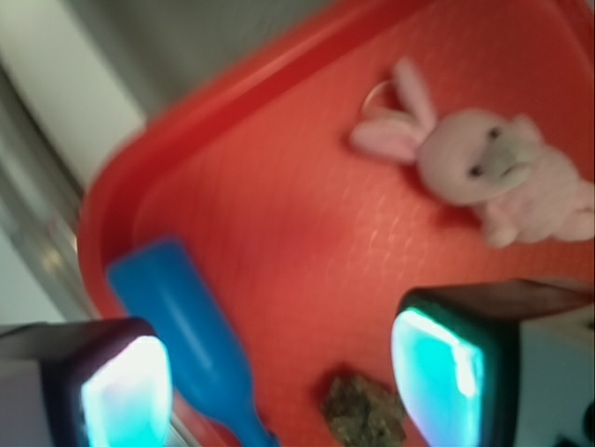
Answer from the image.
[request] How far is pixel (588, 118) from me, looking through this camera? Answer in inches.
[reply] 5.6 in
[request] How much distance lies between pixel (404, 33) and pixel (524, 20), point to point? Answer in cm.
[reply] 6.9 cm
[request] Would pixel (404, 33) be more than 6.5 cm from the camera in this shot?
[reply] Yes
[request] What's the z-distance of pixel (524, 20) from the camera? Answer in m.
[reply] 0.138 m
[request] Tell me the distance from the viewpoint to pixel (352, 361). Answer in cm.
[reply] 15.0 cm
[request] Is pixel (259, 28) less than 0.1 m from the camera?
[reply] No
